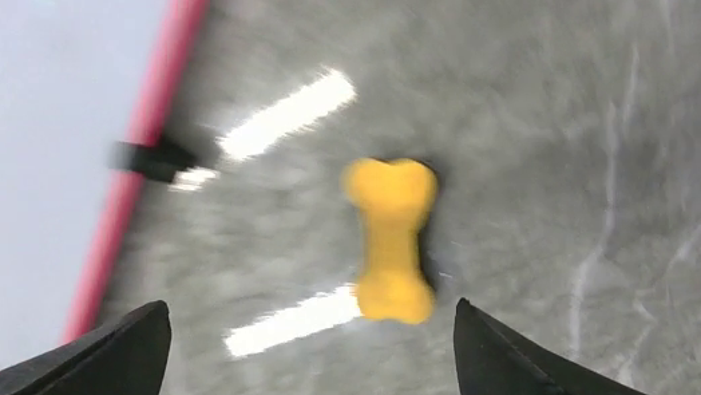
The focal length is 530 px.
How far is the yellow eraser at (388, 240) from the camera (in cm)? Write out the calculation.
True size ≈ 6.9 cm
Opposite edges: (387, 317), (391, 162)
Apparent size = √((391 - 387)² + (317 - 162)²) = 155 px
Depth = focal length · true size / apparent size = 530 · 6.9 / 155 = 23.6 cm
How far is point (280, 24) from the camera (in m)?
0.23
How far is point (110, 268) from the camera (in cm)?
29.9
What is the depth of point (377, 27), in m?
0.22
